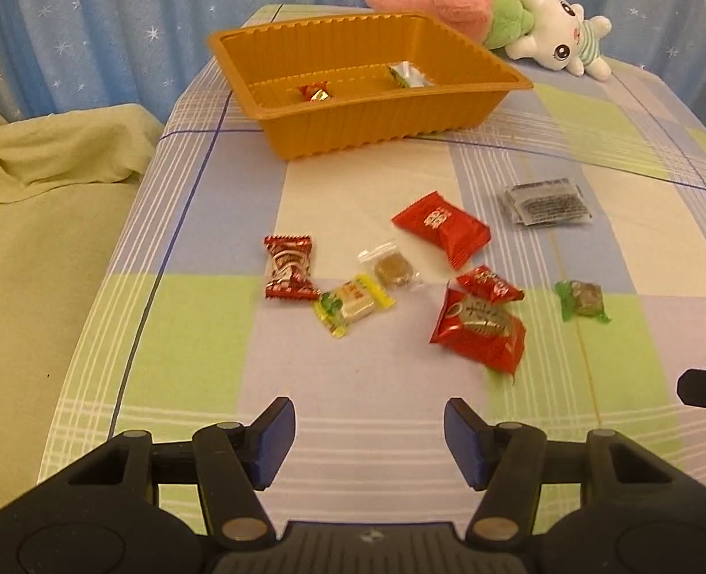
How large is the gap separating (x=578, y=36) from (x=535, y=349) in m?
0.526

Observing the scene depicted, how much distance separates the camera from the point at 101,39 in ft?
2.439

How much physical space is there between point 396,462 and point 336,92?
37.7 centimetres

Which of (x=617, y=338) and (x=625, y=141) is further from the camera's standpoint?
(x=625, y=141)

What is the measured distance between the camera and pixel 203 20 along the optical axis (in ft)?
2.367

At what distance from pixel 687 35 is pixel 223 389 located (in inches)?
45.20

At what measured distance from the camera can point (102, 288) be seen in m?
0.276

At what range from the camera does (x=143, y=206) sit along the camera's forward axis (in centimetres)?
32.6

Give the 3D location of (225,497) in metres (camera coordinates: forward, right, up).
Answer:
(0.068, -0.023, -0.037)

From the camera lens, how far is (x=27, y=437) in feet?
1.684

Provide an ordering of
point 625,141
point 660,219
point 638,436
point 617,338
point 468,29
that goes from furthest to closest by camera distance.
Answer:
point 468,29
point 625,141
point 660,219
point 617,338
point 638,436

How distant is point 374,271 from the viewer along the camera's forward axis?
289mm

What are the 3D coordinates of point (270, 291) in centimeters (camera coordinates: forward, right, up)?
(26.5, -5.2, -0.2)

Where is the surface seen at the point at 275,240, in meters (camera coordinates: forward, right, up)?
(0.289, -0.053, 0.032)

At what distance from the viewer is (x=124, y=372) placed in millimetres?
240

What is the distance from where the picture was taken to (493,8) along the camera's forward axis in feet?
1.517

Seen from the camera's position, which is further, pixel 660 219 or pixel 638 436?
pixel 660 219

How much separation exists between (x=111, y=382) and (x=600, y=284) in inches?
14.28

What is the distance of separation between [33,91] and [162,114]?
0.403m

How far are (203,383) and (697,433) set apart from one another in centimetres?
34.6

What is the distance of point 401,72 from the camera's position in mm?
424

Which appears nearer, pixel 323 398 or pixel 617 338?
pixel 323 398

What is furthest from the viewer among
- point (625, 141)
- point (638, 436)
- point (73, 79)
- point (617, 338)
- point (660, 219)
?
point (73, 79)
